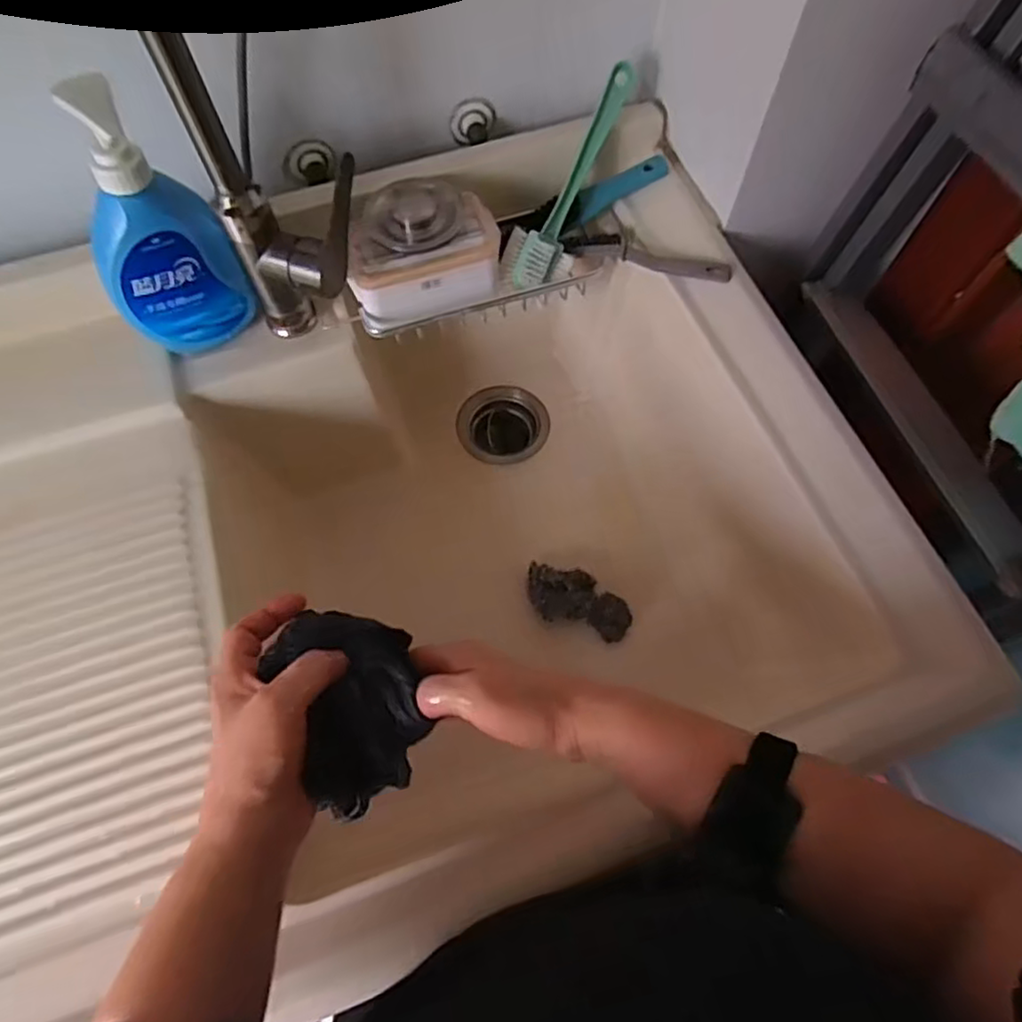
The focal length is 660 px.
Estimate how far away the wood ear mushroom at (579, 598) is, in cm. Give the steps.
Edge pixels: (525, 583), (632, 619)
Actual size across the view ≈ 11.5 cm
Apparent size = √((632 - 525)² + (619 - 583)²) = 113 px
Depth = focal length · actual size / apparent size = 660 · 11.5 / 113 = 67.2 cm
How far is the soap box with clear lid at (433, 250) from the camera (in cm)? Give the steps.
Edge pixels: (349, 248), (499, 248)
Actual size across the view ≈ 13.1 cm
Apparent size = 499 - 349 = 150 px
Depth = focal length · actual size / apparent size = 660 · 13.1 / 150 = 57.6 cm
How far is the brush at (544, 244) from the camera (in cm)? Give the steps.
Edge pixels: (629, 61), (515, 288)
Actual size across the view ≈ 23.2 cm
Apparent size = √((629 - 515)² + (288 - 61)²) = 254 px
Depth = focal length · actual size / apparent size = 660 · 23.2 / 254 = 60.3 cm
